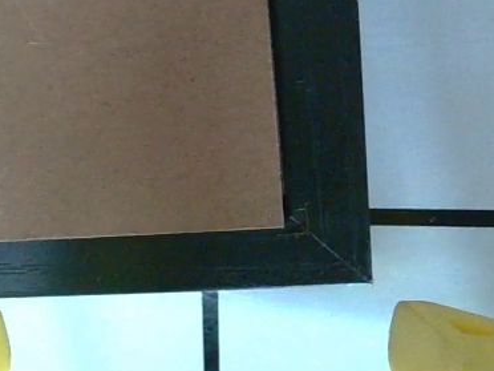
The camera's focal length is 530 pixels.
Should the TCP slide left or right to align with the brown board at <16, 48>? My answer: left.
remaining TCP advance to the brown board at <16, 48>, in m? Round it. 0.05 m from the fingertips.
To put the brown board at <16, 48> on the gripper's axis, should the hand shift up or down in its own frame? Shift up.
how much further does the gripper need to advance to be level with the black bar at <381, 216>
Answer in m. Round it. 0.03 m along the approach axis.
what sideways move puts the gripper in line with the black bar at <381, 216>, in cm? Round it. Best guess: 4 cm right.
